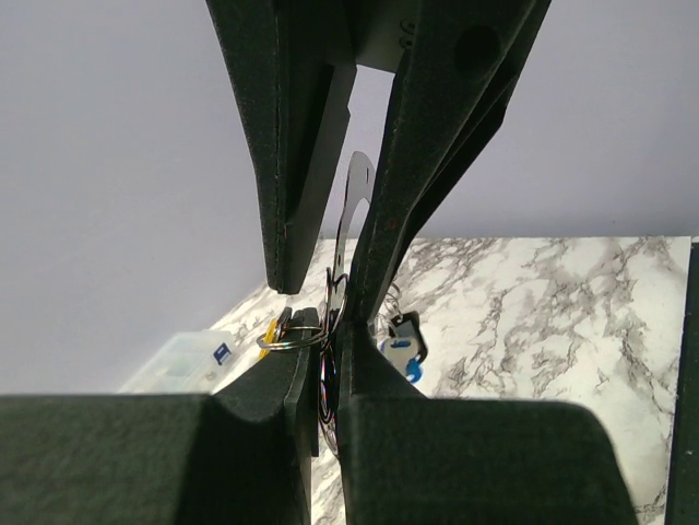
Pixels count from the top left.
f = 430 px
> The spot at pixel column 492, row 32 further away than the spot at pixel column 157, row 480?
Yes
> The spot at pixel column 157, row 480 and the spot at pixel column 276, row 371: distance? Use m.
0.061 meters
> what is distance of the spot at pixel column 249, row 385 to the camera
Use m.
0.082 meters
> Estimate the camera's range to the spot at pixel column 276, row 371. Use m.
0.090 meters
> How far into the scene is the spot at pixel column 67, row 307, counting from the camera? Use m.
0.632 meters
> Depth to the spot at pixel column 123, row 147, please. Use m.
0.682 meters
> does the spot at pixel column 426, row 261 exceed 1.6 meters in distance from the camera
No
> What's the as-the-crow-flies distance from the spot at pixel column 249, row 385 to the spot at pixel column 426, row 261? Use m.
0.688 meters
